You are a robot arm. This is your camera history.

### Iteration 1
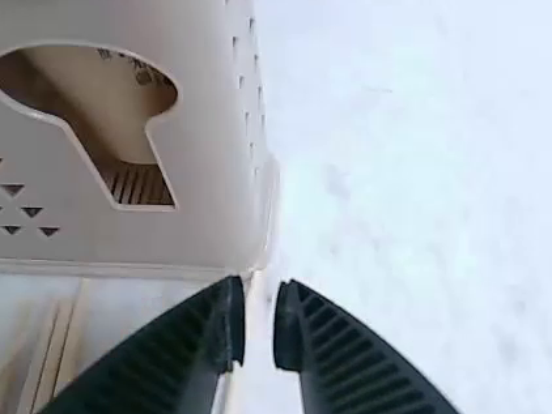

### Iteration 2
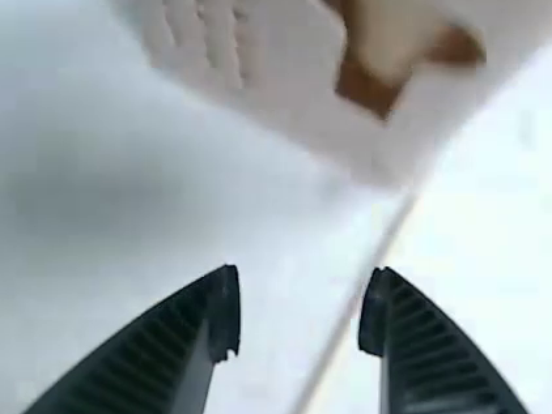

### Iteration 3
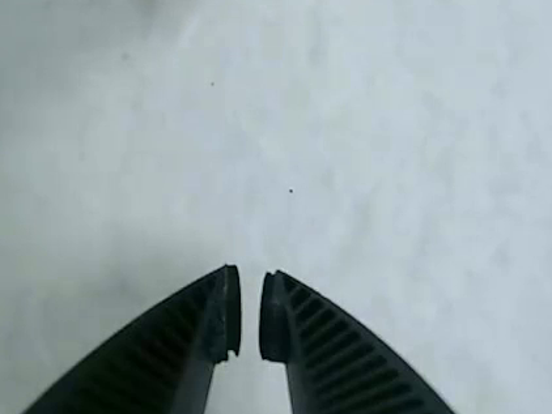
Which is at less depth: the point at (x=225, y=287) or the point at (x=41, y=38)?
point at (x=225, y=287)
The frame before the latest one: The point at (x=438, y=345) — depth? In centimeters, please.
10.8
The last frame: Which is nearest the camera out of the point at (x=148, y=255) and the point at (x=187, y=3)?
point at (x=148, y=255)
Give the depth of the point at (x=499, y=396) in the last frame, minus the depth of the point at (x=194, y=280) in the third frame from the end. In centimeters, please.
-10.1
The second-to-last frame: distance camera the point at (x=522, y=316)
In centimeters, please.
24.6
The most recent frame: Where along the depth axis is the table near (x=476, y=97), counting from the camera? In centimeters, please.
18.0
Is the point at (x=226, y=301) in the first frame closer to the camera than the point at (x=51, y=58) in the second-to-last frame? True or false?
True
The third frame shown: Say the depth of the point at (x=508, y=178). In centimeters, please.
17.1
